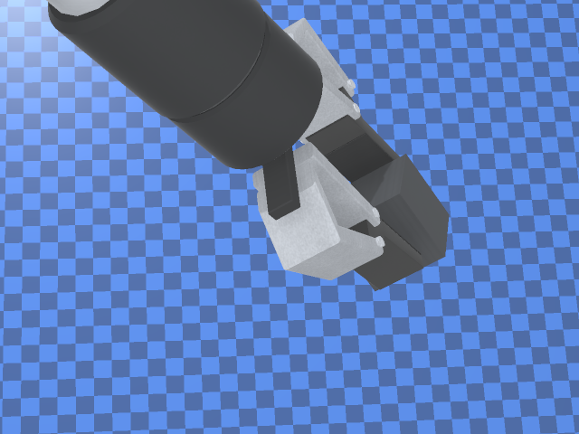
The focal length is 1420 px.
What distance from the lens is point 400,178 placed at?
61.1cm

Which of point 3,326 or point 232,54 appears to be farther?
point 3,326

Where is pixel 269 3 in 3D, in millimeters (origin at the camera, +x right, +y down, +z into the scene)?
(-13, -133, 879)

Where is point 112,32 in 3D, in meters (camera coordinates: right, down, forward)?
(-0.061, -0.064, 0.488)

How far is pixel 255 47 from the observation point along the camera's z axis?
20.41 inches

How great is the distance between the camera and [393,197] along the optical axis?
1.970 ft

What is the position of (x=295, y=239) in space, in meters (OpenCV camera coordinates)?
(0.002, 0.008, 0.542)

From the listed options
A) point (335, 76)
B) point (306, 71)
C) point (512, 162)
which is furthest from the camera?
point (512, 162)

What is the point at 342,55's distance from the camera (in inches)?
34.33

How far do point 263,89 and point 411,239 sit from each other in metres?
0.119

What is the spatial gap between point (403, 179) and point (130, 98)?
0.938ft

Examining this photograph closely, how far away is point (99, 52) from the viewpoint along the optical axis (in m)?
0.500

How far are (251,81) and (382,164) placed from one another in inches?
5.04

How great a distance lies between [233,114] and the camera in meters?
0.526

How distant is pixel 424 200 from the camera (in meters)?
0.623

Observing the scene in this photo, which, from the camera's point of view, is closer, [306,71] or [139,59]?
[139,59]

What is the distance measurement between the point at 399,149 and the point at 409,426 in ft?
0.552

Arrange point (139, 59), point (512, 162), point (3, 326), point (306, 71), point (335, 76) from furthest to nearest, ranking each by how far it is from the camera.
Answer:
1. point (512, 162)
2. point (3, 326)
3. point (335, 76)
4. point (306, 71)
5. point (139, 59)

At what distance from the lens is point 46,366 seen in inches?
31.28

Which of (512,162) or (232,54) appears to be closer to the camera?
(232,54)

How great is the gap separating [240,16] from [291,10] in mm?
371

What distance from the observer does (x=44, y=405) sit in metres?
0.787

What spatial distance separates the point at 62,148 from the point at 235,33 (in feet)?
1.137
